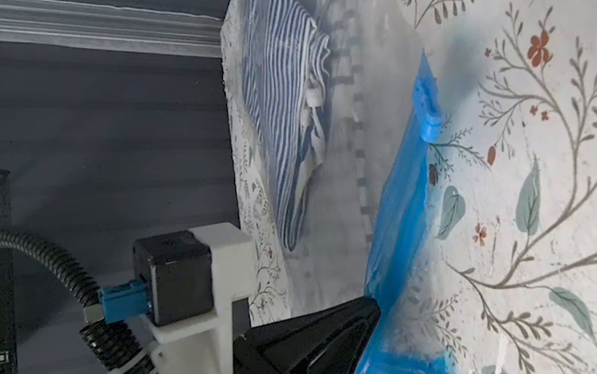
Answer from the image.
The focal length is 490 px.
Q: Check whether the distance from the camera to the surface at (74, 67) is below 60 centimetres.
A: No.
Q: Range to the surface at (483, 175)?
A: 22.0 centimetres.
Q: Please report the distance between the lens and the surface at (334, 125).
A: 39.3 centimetres.
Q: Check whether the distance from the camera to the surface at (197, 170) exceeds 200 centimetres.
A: No.
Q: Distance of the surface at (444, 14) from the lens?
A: 24.4 centimetres.
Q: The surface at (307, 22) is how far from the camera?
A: 43.3 centimetres.
